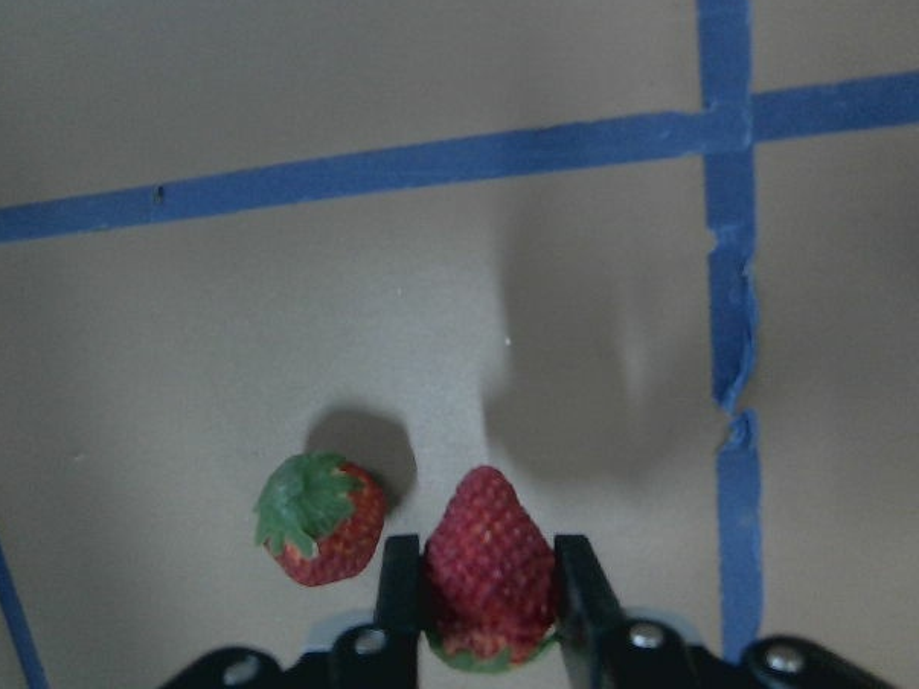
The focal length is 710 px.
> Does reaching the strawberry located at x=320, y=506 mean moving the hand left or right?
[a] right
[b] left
b
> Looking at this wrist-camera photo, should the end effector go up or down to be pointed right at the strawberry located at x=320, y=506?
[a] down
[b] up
b
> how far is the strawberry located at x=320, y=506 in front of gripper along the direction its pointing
0.9 cm
